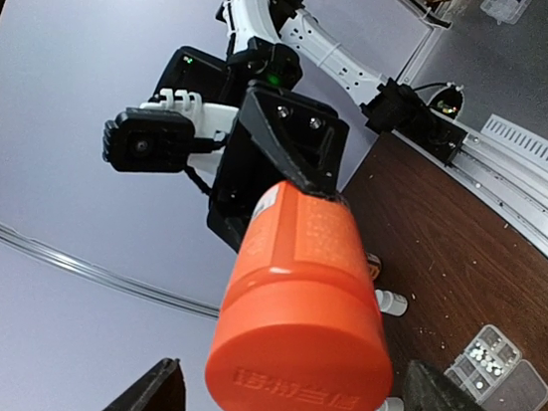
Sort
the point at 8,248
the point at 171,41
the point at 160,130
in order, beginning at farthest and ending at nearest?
the point at 8,248, the point at 171,41, the point at 160,130

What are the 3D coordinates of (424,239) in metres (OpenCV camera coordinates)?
(0.247, 0.056, 0.511)

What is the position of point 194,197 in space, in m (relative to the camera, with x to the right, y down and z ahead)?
(-0.199, -0.020, 0.825)

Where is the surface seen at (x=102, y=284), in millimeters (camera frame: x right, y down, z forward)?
(-507, 229, 886)

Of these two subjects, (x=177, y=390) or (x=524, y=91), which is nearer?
(x=177, y=390)

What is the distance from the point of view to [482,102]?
48.0cm

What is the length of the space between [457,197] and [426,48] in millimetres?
414

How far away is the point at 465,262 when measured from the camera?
421mm

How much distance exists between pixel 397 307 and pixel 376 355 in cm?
45.3

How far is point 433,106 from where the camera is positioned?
1.963 ft

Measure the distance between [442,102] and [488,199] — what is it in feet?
0.811

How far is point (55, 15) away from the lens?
1.803ft

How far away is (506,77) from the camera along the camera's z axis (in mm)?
442

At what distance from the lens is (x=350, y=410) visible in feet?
0.268

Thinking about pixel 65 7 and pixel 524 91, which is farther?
pixel 65 7

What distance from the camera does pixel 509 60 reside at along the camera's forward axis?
1.451 ft

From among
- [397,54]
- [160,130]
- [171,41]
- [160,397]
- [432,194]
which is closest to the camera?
[160,397]

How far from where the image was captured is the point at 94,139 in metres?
0.710

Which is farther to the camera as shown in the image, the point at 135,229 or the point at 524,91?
the point at 135,229

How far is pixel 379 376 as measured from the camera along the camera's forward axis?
0.255ft

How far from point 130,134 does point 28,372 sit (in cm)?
72.2

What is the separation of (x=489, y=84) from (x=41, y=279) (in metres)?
1.145

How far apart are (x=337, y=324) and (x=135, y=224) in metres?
0.854
